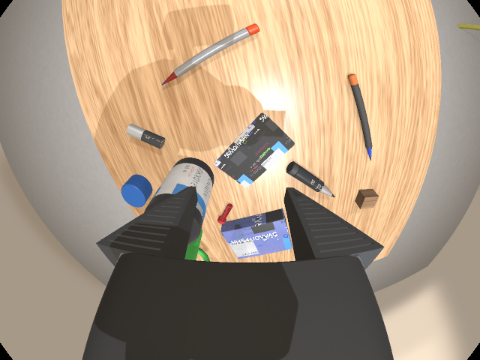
The fingertips would draw even with the pen at (361,112) after a forward move of 93 mm.
The fingertips would draw even with the bolt after a forward move of 96 mm.
The fingertips would draw even with the cylinder after a forward move of 81 mm.
The fingertips would draw even with the marker at (307,178) after a forward move of 87 mm.
The fingertips would draw even with the spot at (336,88) after a forward move of 102 mm.
